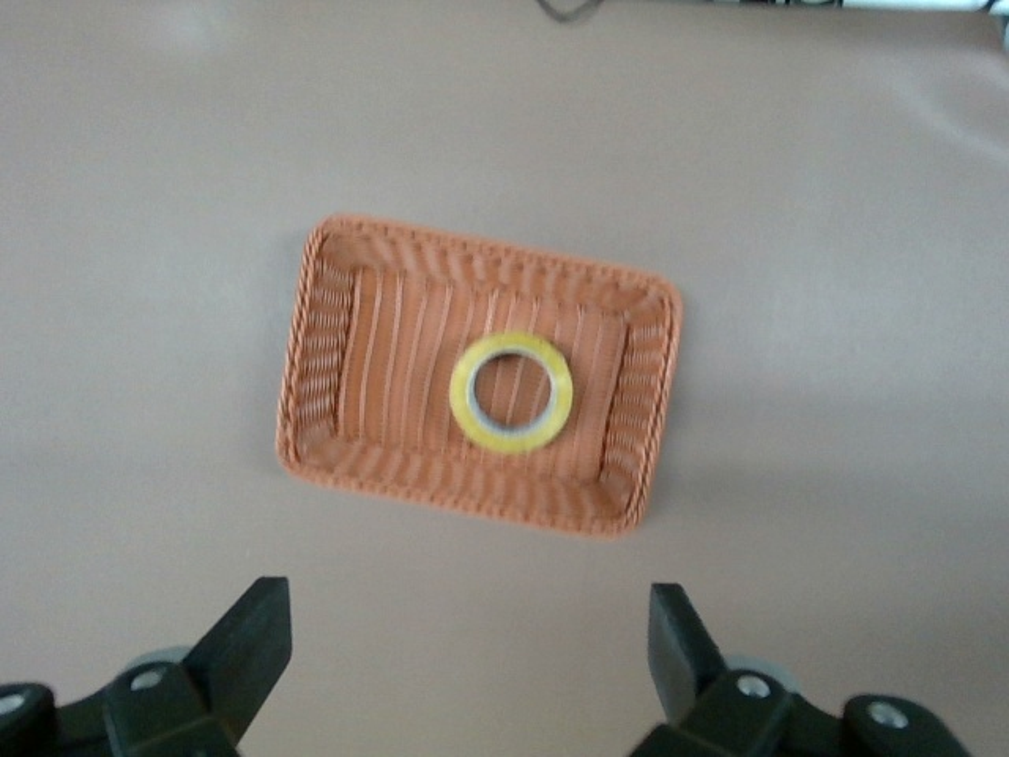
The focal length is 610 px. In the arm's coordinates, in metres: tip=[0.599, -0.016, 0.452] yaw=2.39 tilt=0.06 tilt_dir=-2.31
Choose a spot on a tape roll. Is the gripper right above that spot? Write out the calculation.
Tape roll: at (510, 440)
Where the gripper would land: (500, 436)
Gap right in the picture ≈ 0.008 m
Gap up in the picture ≈ -0.005 m
Picture right, in the arm's axes = (cos(yaw), sin(yaw)) = (cos(2.39), sin(2.39)) = (-0.731, 0.683)
Picture up, in the arm's axes = (-sin(yaw), cos(yaw)) = (-0.683, -0.731)
Move = gap right * picture right + gap up * picture up = 0.008 * (-0.731, 0.683) + (-0.005) * (-0.683, -0.731) = (-0.002, 0.009) m
Goal = tip + move = (0.599, -0.016) + (-0.002, 0.009) = (0.597, -0.007) m
Distance to move = sqrt((-0.002)^2 + 0.009^2) = 0.009 m
Lined up (within 0.02 m)? 0.009 < 0.02, so yes
